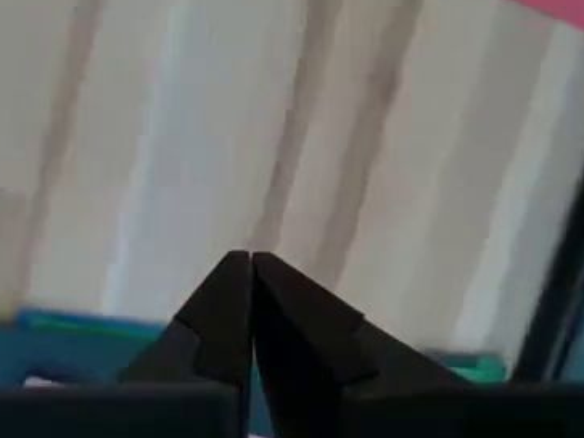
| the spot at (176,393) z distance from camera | 1.4 inches |
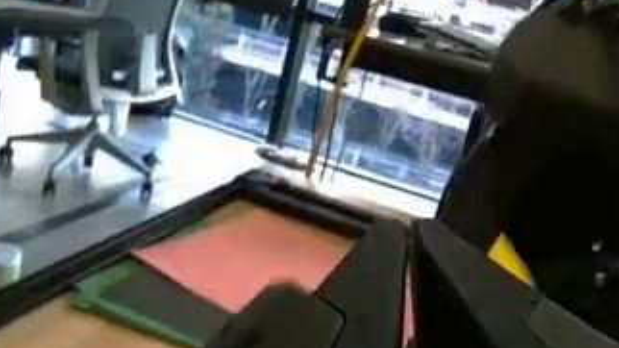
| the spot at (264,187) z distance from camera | 34.3 inches |
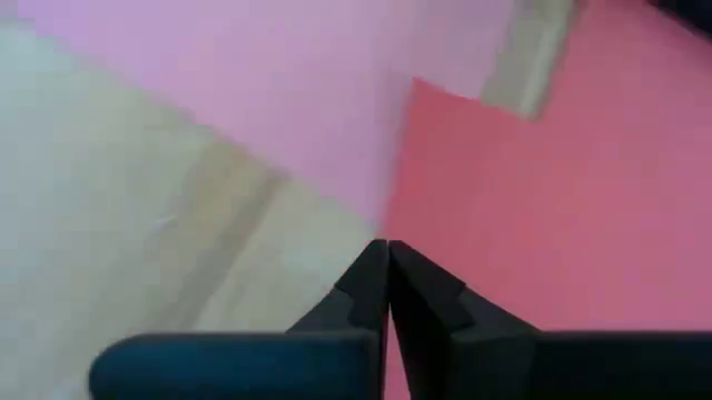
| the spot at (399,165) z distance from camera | 6.7 inches |
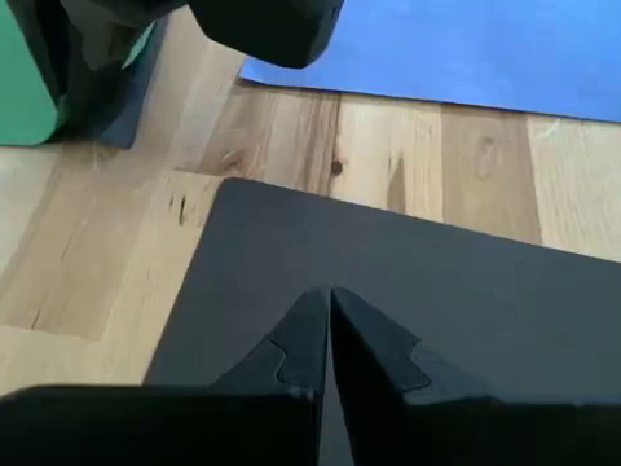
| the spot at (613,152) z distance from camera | 8.4 inches |
